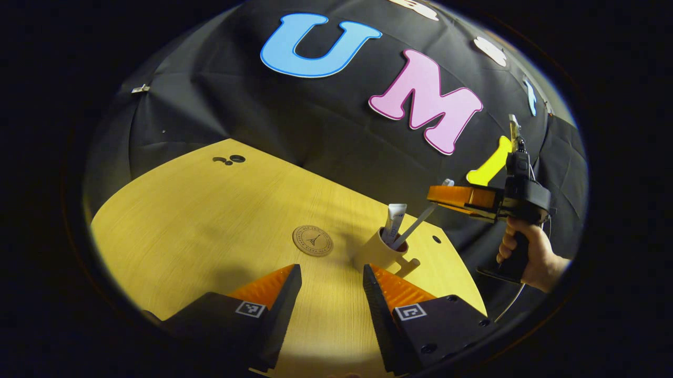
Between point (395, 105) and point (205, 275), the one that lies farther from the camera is point (395, 105).
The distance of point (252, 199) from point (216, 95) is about 49.4 cm.
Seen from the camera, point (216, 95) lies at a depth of 40.2 cm.
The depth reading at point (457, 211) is 66.7 cm.
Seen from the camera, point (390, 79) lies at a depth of 36.8 cm.
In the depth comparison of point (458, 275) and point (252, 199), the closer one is point (252, 199).
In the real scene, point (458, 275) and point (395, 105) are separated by 70.8 cm, point to point.
